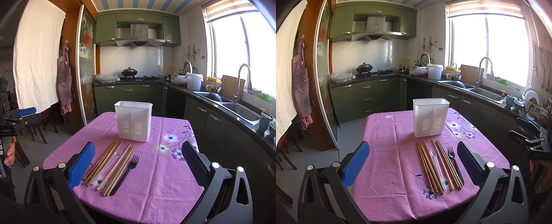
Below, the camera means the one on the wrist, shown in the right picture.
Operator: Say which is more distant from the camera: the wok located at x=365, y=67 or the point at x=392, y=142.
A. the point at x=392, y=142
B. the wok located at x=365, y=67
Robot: B. the wok located at x=365, y=67
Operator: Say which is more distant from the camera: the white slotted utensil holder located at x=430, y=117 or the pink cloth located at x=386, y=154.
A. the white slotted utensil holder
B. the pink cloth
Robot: A. the white slotted utensil holder
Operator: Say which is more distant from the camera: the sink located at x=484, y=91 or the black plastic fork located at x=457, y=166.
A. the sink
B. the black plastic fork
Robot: A. the sink
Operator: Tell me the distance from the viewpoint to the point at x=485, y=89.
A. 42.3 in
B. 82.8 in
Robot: A. 42.3 in
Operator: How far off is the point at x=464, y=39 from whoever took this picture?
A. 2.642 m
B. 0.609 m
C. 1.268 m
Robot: C. 1.268 m
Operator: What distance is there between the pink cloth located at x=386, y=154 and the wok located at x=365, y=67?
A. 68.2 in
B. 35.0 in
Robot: A. 68.2 in
